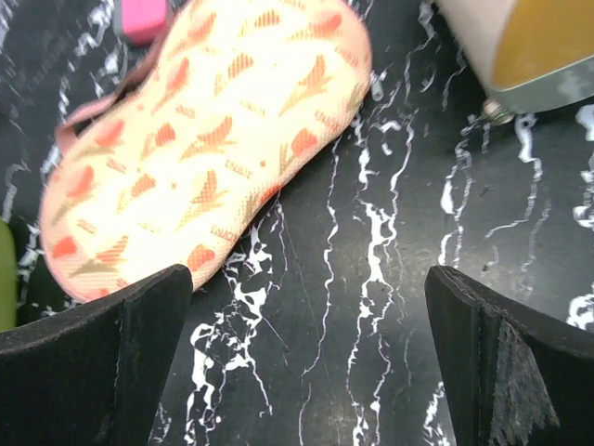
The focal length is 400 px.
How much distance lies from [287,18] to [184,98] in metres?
0.101

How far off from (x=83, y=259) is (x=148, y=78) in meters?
0.163

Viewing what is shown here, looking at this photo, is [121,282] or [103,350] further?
[121,282]

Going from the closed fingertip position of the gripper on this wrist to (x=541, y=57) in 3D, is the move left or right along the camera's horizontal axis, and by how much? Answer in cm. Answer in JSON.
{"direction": "right", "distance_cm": 12.3}

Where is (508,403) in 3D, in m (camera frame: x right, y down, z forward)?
(0.045, 0.039, 0.082)

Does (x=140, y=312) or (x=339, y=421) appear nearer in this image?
(x=140, y=312)

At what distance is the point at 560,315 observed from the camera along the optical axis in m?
0.272

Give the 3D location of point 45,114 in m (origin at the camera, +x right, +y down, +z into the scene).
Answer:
(-0.248, -0.107, 0.419)

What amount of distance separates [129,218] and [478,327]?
279 mm

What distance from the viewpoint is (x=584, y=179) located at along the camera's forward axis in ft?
0.940

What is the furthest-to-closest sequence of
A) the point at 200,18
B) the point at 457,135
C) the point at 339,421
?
the point at 200,18, the point at 457,135, the point at 339,421

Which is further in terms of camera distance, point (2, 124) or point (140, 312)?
point (2, 124)

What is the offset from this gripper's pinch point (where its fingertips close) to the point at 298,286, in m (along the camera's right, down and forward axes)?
(-0.002, 0.032, 0.173)

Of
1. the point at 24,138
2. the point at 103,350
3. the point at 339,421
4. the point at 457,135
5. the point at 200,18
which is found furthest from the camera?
the point at 24,138

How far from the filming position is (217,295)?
33.7 cm

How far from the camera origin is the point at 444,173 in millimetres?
313

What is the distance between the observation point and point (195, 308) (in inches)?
13.35

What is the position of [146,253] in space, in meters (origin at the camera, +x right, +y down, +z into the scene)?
(-0.110, 0.022, 0.304)

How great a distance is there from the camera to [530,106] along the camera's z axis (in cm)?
25.8

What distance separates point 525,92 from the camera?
233 mm

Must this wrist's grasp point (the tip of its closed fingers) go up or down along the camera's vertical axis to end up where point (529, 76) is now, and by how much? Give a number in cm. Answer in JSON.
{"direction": "up", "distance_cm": 10.1}

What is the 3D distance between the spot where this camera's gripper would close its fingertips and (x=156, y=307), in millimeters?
53

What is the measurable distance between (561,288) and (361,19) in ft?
0.917

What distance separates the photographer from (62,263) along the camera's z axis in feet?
1.060

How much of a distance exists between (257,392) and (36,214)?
0.269 metres

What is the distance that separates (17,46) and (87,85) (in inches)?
4.15

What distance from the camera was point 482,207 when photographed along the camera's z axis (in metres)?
0.301
